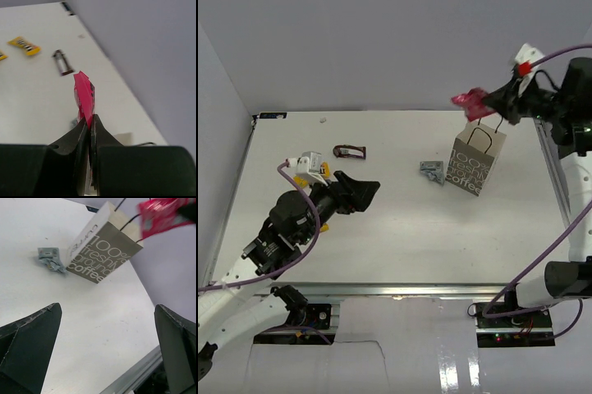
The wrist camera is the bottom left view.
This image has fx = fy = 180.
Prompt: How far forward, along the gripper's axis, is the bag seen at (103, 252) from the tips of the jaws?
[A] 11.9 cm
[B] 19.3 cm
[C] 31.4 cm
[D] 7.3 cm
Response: C

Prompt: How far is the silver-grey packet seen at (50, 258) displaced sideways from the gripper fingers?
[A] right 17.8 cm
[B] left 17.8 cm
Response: B

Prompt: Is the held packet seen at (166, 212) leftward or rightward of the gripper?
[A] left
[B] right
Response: B

